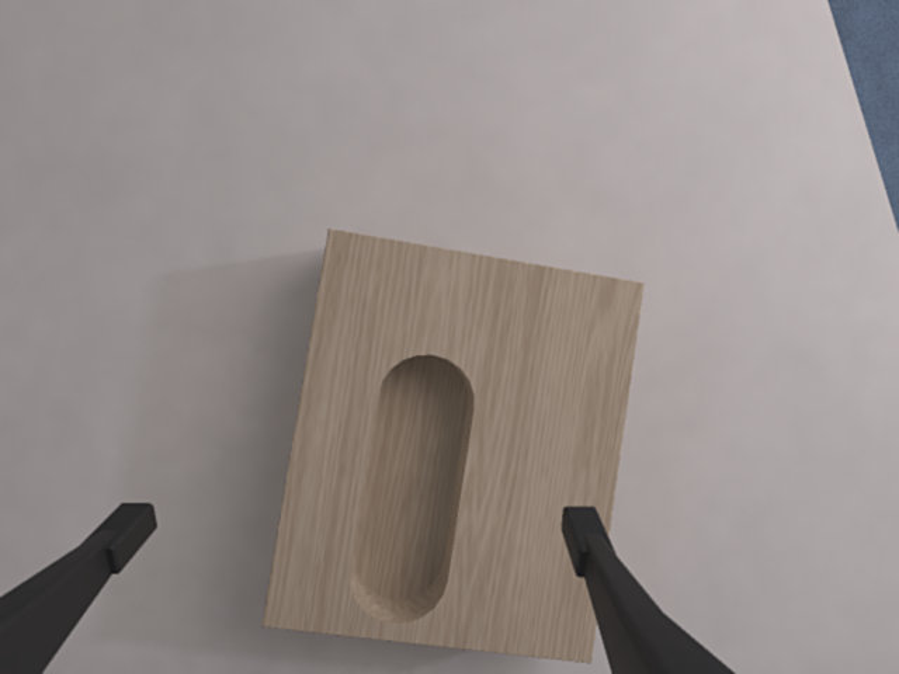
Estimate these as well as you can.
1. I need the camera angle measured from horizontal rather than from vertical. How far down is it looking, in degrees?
85
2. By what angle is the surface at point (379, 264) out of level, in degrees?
0
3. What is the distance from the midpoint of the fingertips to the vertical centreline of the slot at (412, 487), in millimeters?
25
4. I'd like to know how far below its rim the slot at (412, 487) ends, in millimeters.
23
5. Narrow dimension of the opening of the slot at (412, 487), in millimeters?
44
